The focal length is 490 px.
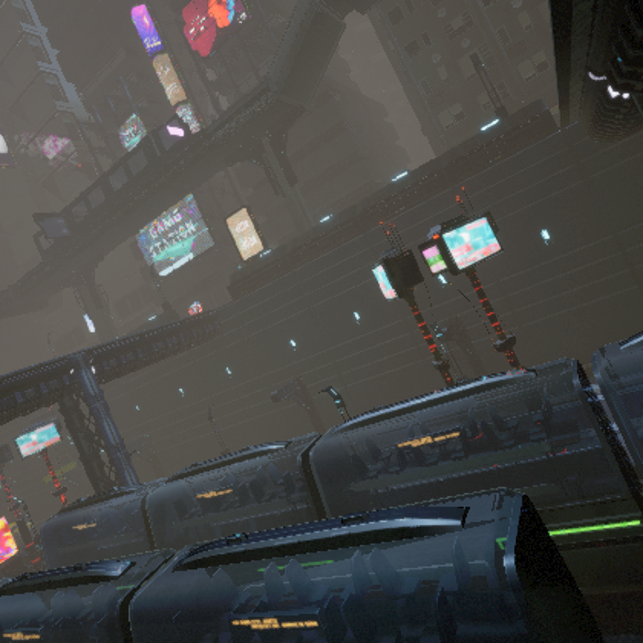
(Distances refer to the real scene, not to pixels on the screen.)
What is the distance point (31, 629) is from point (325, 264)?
2511 cm

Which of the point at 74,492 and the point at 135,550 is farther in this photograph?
the point at 74,492

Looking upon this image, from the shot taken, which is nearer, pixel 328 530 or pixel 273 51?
pixel 328 530

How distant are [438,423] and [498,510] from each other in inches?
596

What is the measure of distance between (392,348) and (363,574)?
23423mm

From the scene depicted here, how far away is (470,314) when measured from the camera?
97.8ft

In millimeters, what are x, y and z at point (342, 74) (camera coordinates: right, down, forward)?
(2104, -26860, 51853)

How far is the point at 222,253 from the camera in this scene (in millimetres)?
49524

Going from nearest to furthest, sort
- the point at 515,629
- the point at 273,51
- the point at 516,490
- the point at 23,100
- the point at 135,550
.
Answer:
1. the point at 515,629
2. the point at 516,490
3. the point at 135,550
4. the point at 273,51
5. the point at 23,100

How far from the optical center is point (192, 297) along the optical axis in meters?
52.5

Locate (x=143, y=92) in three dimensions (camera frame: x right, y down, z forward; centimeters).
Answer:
(-1956, -2501, 5074)

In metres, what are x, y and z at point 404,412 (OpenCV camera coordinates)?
(2.37, 2.62, 14.69)

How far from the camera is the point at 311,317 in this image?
34.5m

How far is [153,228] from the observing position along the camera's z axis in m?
52.4

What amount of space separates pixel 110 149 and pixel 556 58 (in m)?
49.6

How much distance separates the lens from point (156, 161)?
125ft

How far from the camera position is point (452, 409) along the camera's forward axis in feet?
50.8

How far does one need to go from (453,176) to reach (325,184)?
653 inches

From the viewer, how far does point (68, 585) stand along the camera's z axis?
40.3 feet

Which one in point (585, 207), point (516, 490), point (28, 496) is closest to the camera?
point (516, 490)

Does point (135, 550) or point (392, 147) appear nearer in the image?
point (135, 550)

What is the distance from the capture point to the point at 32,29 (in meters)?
62.5

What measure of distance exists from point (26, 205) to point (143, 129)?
31841 mm
